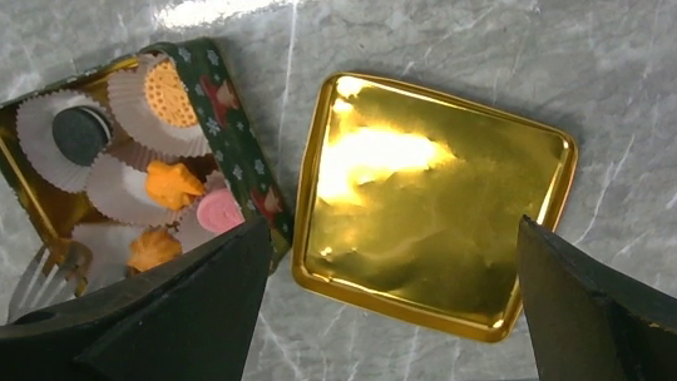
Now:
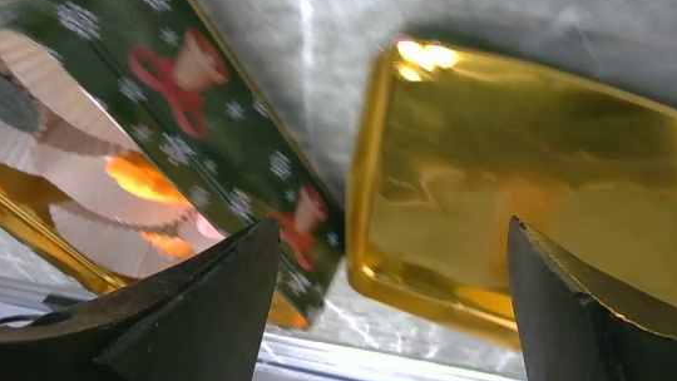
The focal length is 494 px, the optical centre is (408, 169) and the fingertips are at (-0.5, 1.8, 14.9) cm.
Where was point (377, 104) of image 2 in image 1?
[322, 114]
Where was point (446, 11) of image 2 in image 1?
[357, 66]
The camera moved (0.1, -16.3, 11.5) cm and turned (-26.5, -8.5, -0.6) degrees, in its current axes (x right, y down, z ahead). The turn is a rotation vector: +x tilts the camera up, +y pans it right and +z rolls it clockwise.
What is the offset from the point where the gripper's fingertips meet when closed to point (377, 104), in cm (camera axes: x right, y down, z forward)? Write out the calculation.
Same point in image 1: (322, 114)
Lens distortion: small
Corrected for the turn = (322, 114) rotated by (26.5, 8.5, 0.6) degrees = (391, -148)
Parallax in y = -148 - 104 = -252 px
Pixels from centre = -148 - 169 = -317 px
Depth = (focal length * move down - pixels from centre * move ahead) / parallax = (494 * (-16.3) - (-317) * 11.5) / (-252) = (-8052.2 - (-3645.5)) / (-252) = -4406.7 / (-252) = 17.5 cm
Right of the camera = (x - centre x) * depth / focal length = (377 - 408) * 17.5 / 494 = -1.1 cm
Down from the camera = (y - centre y) * depth / focal length = (104 - 169) * 17.5 / 494 = -2.3 cm
Offset = (right, down, depth) - fingertips = (-1.1, -2.3, 17.5) - (-0.5, 1.8, 14.9) = (-0.6, -4.1, 2.6) cm
Would closing now pinch that exact spot? no
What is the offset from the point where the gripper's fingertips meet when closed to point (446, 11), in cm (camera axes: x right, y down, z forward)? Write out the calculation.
Same point in image 1: (357, 66)
Lens distortion: small
Corrected for the turn = (357, 66) rotated by (26.5, 8.5, 0.6) degrees = (431, -220)
Parallax in y = -220 - 11 = -231 px
Pixels from centre = -220 - 169 = -389 px
Depth = (focal length * move down - pixels from centre * move ahead) / parallax = (494 * (-16.3) - (-389) * 11.5) / (-231) = (-8052.2 - (-4473.5)) / (-231) = -3578.7 / (-231) = 15.5 cm
Right of the camera = (x - centre x) * depth / focal length = (446 - 408) * 15.5 / 494 = 1.2 cm
Down from the camera = (y - centre y) * depth / focal length = (11 - 169) * 15.5 / 494 = -5.0 cm
Offset = (right, down, depth) - fingertips = (1.2, -5.0, 15.5) - (-0.5, 1.8, 14.9) = (1.7, -6.8, 0.6) cm
Would closing now pinch that exact spot? no
